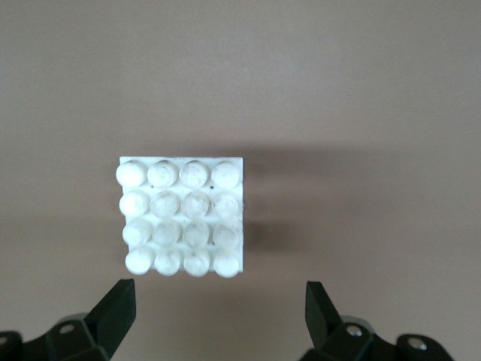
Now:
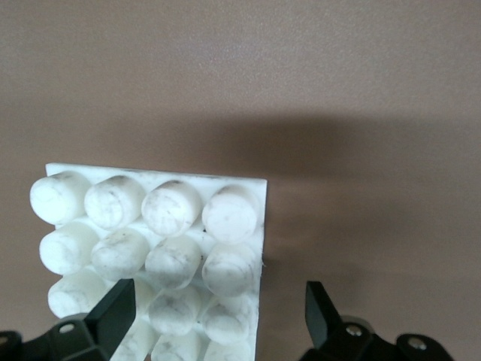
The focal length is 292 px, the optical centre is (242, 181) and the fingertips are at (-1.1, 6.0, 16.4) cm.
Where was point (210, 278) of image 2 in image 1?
[216, 209]
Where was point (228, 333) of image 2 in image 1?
[228, 240]
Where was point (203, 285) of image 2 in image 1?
[211, 220]
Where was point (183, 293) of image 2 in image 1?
[201, 223]
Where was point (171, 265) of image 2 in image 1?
[196, 203]
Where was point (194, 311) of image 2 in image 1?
[207, 234]
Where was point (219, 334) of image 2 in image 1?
[222, 241]
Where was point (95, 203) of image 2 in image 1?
[154, 173]
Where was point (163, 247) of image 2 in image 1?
[190, 195]
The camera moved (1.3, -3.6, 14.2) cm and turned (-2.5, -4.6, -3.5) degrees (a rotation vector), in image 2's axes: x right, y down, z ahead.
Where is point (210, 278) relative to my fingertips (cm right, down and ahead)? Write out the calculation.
In image 1: (216, 209)
Lens distortion: small
Corrected for the turn = (216, 209) rotated by (2.5, 4.6, 3.5) degrees = (238, 195)
Parallax in y = 195 - 278 = -83 px
Pixels from centre = 195 - 181 = 14 px
Depth = (focal length * move down - pixels from centre * move ahead) / parallax = (292 * (-3.6) - 14 * 14.2) / (-83) = (-1051.2 - 198.8) / (-83) = -1250 / (-83) = 15.1 cm
Right of the camera = (x - centre x) * depth / focal length = (210 - 242) * 15.1 / 292 = -1.7 cm
Down from the camera = (y - centre y) * depth / focal length = (278 - 181) * 15.1 / 292 = 5.0 cm
From the fingertips = (right, down, depth) - fingertips = (-1.7, 5.0, 15.1) - (-1.1, 6.0, 16.4) = (-0.6, -1.0, -1.3) cm
Between the fingers? maybe
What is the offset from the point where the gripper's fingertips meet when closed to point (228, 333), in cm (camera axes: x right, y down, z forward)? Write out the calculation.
In image 1: (228, 240)
Lens distortion: small
Corrected for the turn = (228, 240) rotated by (2.5, 4.6, 3.5) degrees = (248, 227)
Parallax in y = 227 - 333 = -106 px
Pixels from centre = 227 - 181 = 46 px
Depth = (focal length * move down - pixels from centre * move ahead) / parallax = (292 * (-3.6) - 46 * 14.2) / (-106) = (-1051.2 - 653.2) / (-106) = -1704.4 / (-106) = 16.1 cm
Right of the camera = (x - centre x) * depth / focal length = (228 - 242) * 16.1 / 292 = -0.8 cm
Down from the camera = (y - centre y) * depth / focal length = (333 - 181) * 16.1 / 292 = 8.4 cm
From the fingertips = (right, down, depth) - fingertips = (-0.8, 8.4, 16.1) - (-1.1, 6.0, 16.4) = (0.3, 2.4, -0.3) cm
Between the fingers? no
